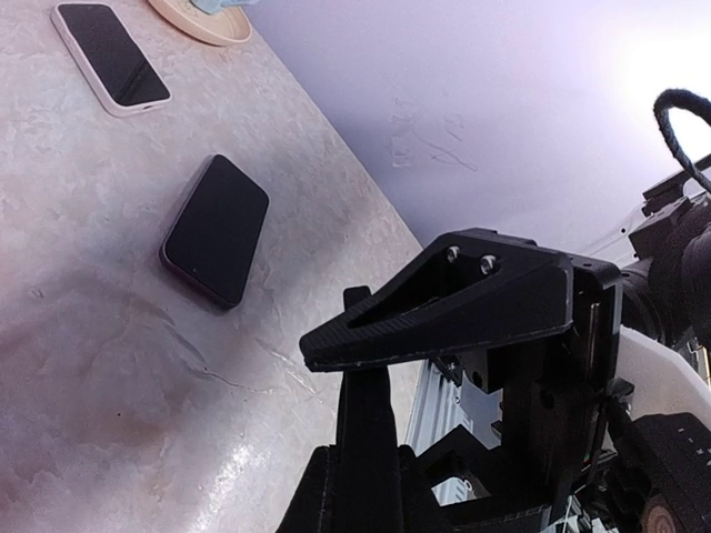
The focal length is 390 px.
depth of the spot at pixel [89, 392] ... 165 millimeters.
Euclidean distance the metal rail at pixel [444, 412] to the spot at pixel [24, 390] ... 437 millimeters.
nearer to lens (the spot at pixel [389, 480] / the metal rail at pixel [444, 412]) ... The spot at pixel [389, 480].
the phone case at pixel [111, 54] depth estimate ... 265 millimeters.
